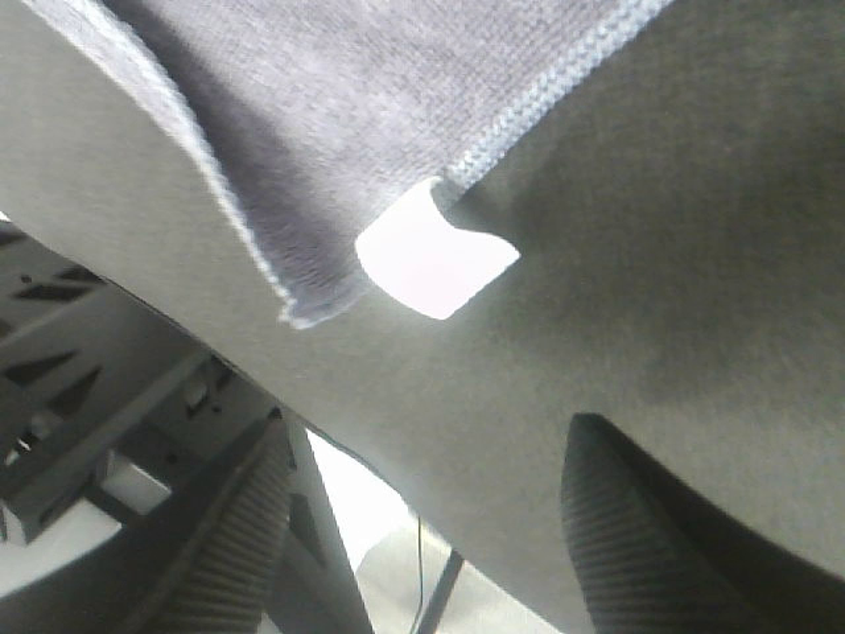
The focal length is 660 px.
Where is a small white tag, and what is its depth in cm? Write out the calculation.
Location: (427, 263)
Endpoints: (391, 207), (473, 295)
Apparent size = sqrt((473 - 391)**2 + (295 - 207)**2) = 120 px
Actual size ~ 2.6 cm
Distance from the camera = focal length * actual size / apparent size = 660 * 2.6 / 120 = 14.3 cm
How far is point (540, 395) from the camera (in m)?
0.165
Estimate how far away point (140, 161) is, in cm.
17.0
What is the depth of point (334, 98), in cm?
13.4
